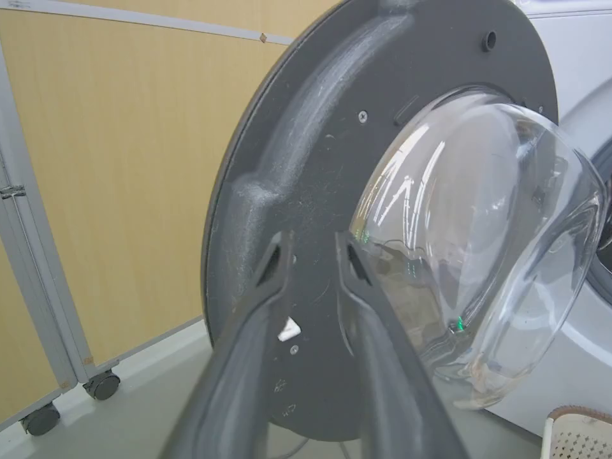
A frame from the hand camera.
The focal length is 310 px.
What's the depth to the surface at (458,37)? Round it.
23 cm.
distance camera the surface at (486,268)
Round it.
24 cm.
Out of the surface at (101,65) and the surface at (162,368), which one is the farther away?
The surface at (162,368).
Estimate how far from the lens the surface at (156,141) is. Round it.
66 cm.
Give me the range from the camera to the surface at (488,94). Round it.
26 cm.
